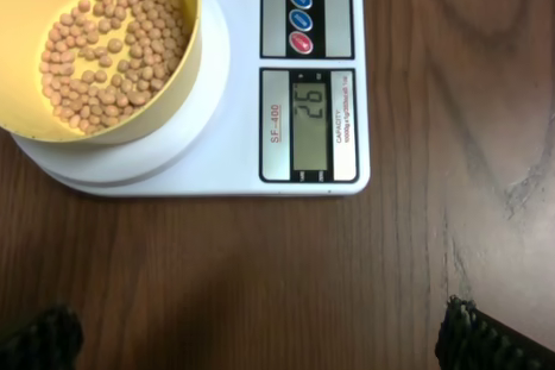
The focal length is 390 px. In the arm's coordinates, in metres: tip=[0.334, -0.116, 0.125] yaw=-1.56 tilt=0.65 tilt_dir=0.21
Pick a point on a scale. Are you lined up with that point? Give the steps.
Scale: pixel (263, 137)
Going straight down, the gripper lands at: (294, 289)
Gap right in the picture ≈ -0.015 m
Gap up in the picture ≈ 0.084 m
Picture right, in the arm's axes = (cos(yaw), sin(yaw)) = (cos(-1.56), sin(-1.56)) = (0.011, -1.000)
Picture up, in the arm's axes = (-sin(yaw), cos(yaw)) = (1.000, 0.011)
Move = gap right · picture right + gap up · picture up = -0.015 · (0.011, -1.000) + 0.084 · (1.000, 0.011) = (0.084, 0.016) m
New position = tip + move = (0.334, -0.116) + (0.084, 0.016) = (0.418, -0.100) m
Length of the move = √(0.084² + 0.016²) = 0.086 m
Lined up (within 0.02 m)? 0.086 ≥ 0.02, so no
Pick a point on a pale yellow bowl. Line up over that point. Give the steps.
Pale yellow bowl: pixel (10, 7)
Going straight down, the gripper lands at: (294, 289)
Gap right in the picture ≈ -0.140 m
Gap up in the picture ≈ 0.145 m
Picture right, in the arm's axes = (cos(yaw), sin(yaw)) = (cos(-1.56), sin(-1.56)) = (0.011, -1.000)
Picture up, in the arm's axes = (-sin(yaw), cos(yaw)) = (1.000, 0.011)
Move = gap right · picture right + gap up · picture up = -0.140 · (0.011, -1.000) + 0.145 · (1.000, 0.011) = (0.143, 0.142) m
New position = tip + move = (0.334, -0.116) + (0.143, 0.142) = (0.477, 0.026) m
Length of the move = √(0.143² + 0.142²) = 0.202 m
Lined up already (within 0.02 m)? 0.202 ≥ 0.02, so no
